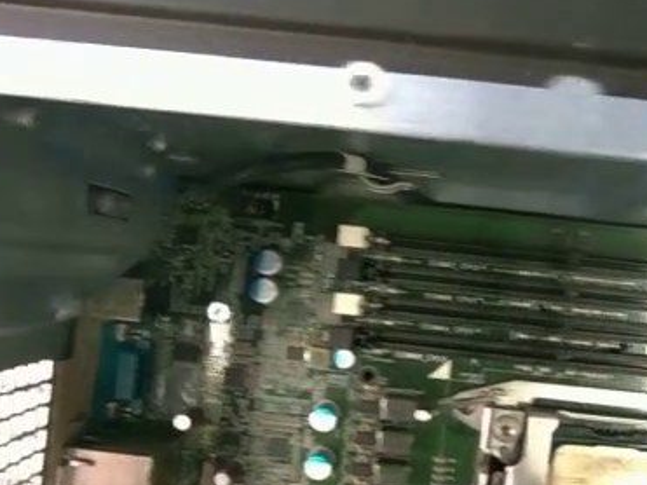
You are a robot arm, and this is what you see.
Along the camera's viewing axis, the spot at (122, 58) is 0.078 m out.
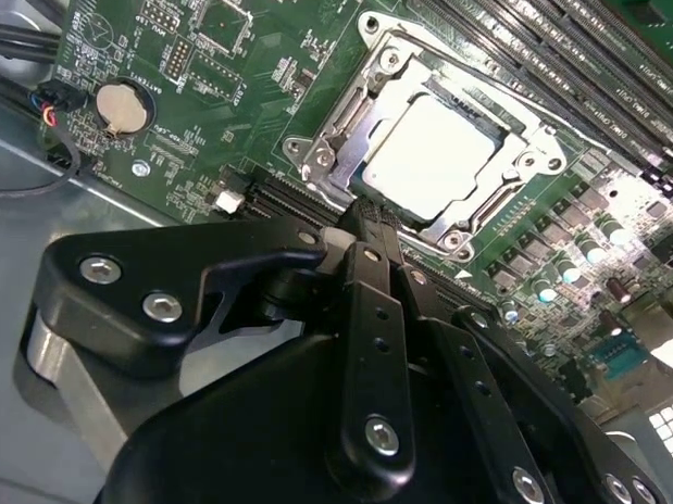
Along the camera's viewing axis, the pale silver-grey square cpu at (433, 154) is 0.171 m out.
